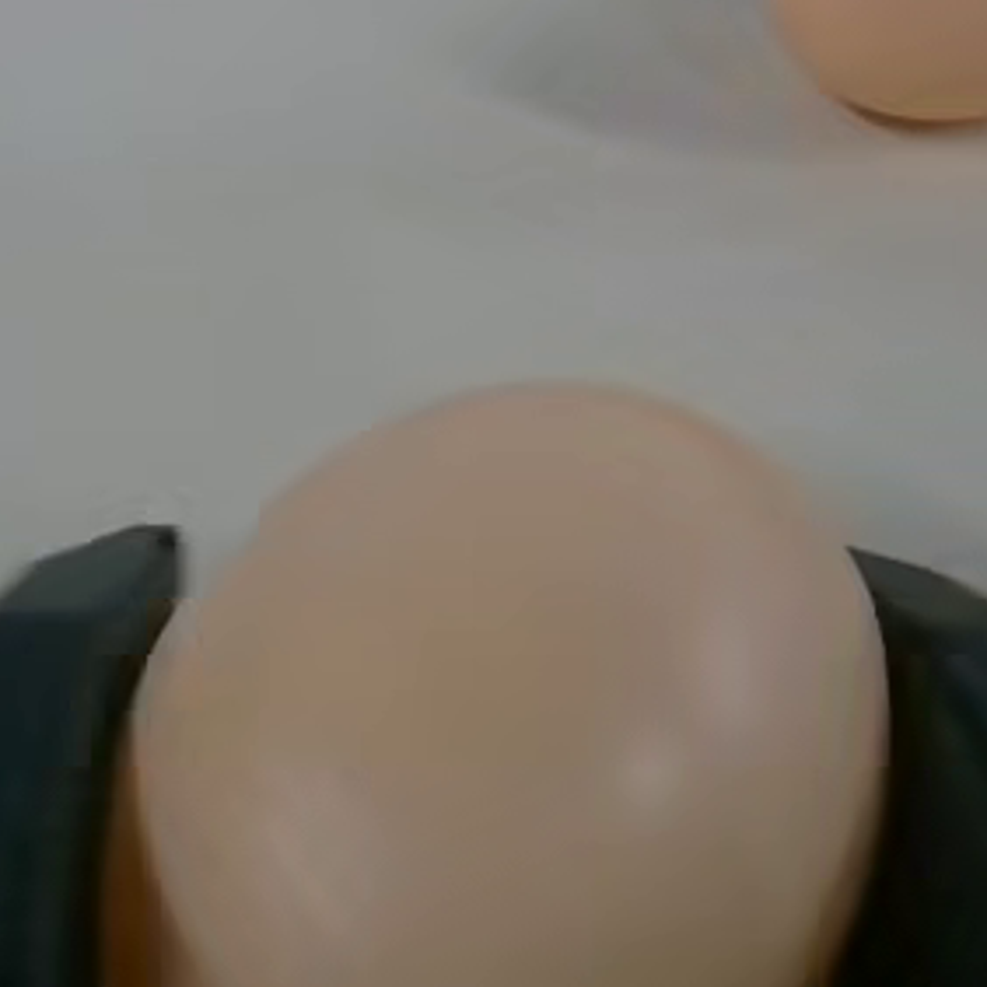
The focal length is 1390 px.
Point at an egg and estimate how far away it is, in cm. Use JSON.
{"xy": [505, 768], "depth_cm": 6.8}
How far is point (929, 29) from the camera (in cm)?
14.4
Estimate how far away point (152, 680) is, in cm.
7.9
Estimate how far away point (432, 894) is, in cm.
6.6
